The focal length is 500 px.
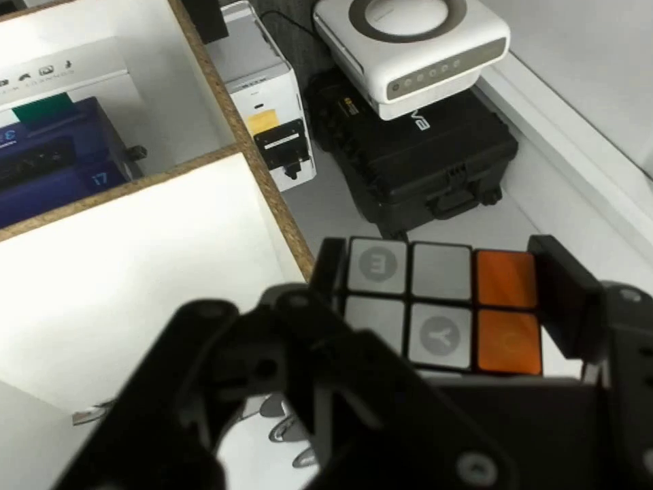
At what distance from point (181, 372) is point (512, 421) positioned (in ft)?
0.20

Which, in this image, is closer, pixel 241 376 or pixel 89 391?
pixel 241 376

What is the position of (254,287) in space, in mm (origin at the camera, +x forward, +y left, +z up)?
(513, 74, -43)

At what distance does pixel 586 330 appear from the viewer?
128mm

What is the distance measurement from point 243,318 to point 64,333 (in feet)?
1.31

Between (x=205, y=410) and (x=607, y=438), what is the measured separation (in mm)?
70

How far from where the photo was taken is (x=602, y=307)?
12.0cm

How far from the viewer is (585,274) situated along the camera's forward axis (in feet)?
0.44

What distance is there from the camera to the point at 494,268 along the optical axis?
0.512 feet

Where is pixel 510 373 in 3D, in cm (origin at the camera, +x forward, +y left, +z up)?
(14.0, -5.2, -3.7)

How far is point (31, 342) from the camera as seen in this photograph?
449mm

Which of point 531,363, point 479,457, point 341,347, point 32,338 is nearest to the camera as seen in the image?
point 479,457

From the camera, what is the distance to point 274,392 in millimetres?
121

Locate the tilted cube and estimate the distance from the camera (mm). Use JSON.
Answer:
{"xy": [441, 307], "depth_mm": 149}

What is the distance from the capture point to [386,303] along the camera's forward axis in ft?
0.49

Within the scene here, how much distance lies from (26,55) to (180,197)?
24.5 centimetres

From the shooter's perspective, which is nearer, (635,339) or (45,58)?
(635,339)

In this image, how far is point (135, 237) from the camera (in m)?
0.39
